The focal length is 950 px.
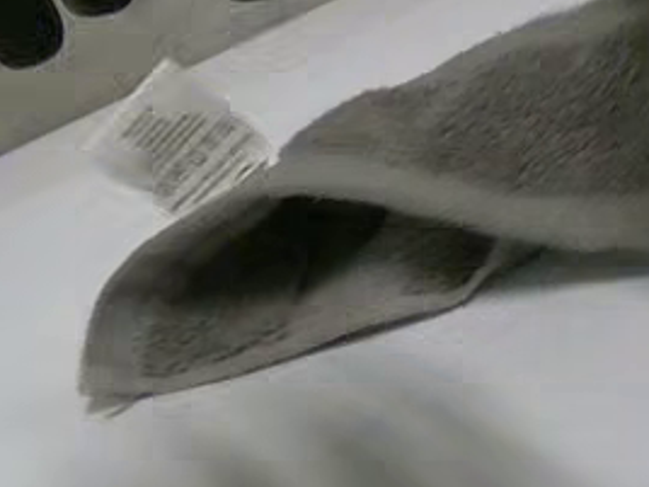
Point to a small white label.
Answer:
(185, 136)

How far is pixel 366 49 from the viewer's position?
679 millimetres

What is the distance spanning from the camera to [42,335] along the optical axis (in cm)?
43.6

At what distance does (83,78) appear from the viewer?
72.6 centimetres

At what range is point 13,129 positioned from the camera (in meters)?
0.70

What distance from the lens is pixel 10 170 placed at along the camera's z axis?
2.165 feet

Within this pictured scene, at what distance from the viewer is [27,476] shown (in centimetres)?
33.6

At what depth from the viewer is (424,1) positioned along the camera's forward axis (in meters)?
0.74
